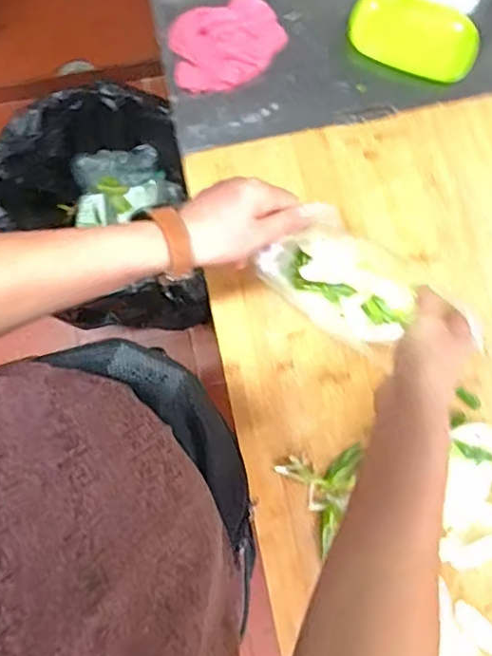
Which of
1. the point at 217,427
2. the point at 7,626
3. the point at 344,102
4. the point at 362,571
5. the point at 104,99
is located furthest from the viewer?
the point at 104,99

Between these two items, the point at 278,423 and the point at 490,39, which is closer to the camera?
the point at 278,423

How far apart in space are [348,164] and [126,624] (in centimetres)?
60.0

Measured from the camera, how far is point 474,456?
0.688m

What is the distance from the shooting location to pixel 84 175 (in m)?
1.204

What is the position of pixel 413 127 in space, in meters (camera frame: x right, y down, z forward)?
(0.227, -0.271, 0.739)

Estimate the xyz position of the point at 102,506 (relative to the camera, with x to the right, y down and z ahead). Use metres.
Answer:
(-0.085, 0.104, 0.348)

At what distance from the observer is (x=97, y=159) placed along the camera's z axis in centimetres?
119.9

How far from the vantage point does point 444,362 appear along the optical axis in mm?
469

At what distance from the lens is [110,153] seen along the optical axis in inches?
47.55

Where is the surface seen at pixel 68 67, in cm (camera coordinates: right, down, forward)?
(-49.9, -73.3, 152.4)

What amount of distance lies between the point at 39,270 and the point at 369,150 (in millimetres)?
488

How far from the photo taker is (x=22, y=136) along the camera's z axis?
108.0cm

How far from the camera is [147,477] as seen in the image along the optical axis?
0.399 m

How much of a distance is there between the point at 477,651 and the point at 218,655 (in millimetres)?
420

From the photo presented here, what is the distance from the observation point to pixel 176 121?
0.761 metres

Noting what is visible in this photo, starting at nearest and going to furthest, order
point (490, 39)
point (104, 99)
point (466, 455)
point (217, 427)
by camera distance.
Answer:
point (217, 427) → point (466, 455) → point (104, 99) → point (490, 39)

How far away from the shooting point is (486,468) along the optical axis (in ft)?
2.298

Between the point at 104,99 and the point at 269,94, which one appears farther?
the point at 104,99

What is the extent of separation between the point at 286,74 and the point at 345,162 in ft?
0.494

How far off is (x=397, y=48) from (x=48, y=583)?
76.5 cm

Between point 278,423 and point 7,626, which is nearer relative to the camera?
point 7,626

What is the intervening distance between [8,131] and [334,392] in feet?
2.619
